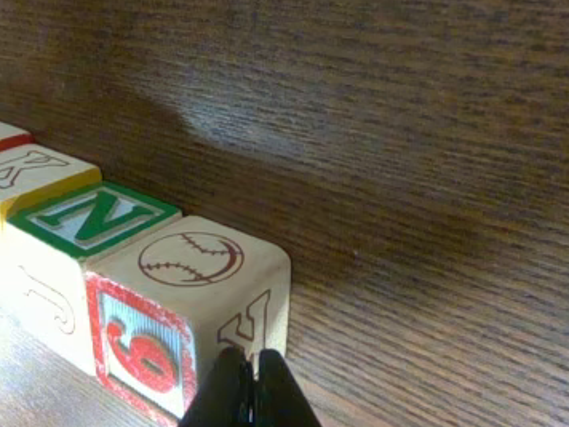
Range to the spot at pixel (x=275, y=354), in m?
That's 0.090 m.
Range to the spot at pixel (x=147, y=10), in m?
That's 0.108 m.
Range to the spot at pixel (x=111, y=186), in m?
That's 0.130 m.
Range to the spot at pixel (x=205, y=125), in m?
That's 0.110 m.
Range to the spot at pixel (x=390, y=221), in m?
That's 0.094 m.
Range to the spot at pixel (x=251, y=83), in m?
That's 0.100 m.
